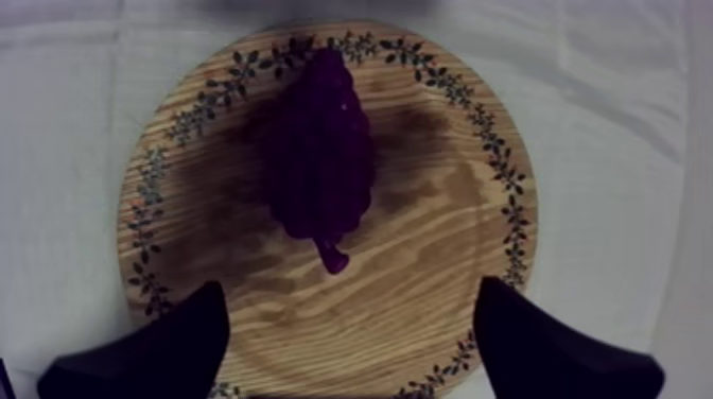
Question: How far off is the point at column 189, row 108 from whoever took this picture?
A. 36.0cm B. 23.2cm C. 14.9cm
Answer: B. 23.2cm

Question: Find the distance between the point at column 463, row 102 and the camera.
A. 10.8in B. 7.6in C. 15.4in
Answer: A. 10.8in

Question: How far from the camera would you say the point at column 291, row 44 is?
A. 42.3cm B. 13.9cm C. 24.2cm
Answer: C. 24.2cm

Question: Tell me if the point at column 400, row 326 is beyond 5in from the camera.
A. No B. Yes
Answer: B. Yes

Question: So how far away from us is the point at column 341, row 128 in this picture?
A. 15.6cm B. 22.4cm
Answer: B. 22.4cm

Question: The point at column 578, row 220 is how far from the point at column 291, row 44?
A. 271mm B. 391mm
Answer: A. 271mm

